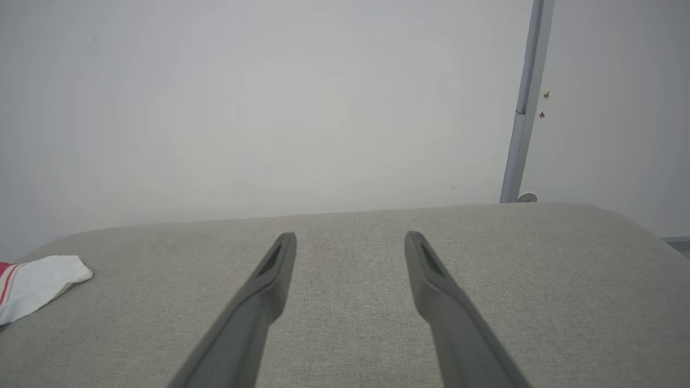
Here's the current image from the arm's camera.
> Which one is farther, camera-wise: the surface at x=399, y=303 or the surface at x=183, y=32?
The surface at x=183, y=32 is further away.
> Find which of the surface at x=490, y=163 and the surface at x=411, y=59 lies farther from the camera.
The surface at x=490, y=163 is further.
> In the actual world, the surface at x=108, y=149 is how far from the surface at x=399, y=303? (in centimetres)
Straight line: 69 cm.
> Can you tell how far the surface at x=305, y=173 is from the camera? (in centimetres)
The depth is 59 cm.
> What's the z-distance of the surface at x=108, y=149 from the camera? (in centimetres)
Maybe 58 cm.
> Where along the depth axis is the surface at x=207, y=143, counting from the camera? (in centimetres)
Roughly 56 cm from the viewpoint.
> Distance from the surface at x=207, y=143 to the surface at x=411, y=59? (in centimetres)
Just about 44 cm.
